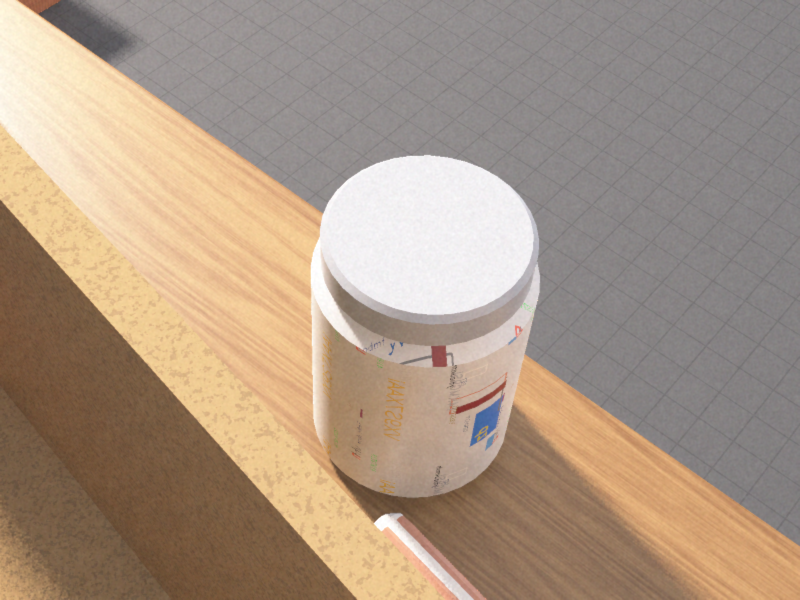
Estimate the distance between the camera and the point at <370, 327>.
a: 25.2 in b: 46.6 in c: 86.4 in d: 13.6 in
d
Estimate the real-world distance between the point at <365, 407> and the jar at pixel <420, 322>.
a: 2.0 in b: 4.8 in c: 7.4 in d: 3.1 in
a
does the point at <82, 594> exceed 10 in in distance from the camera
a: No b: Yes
b
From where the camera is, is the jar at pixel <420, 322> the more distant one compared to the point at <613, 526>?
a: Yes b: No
b
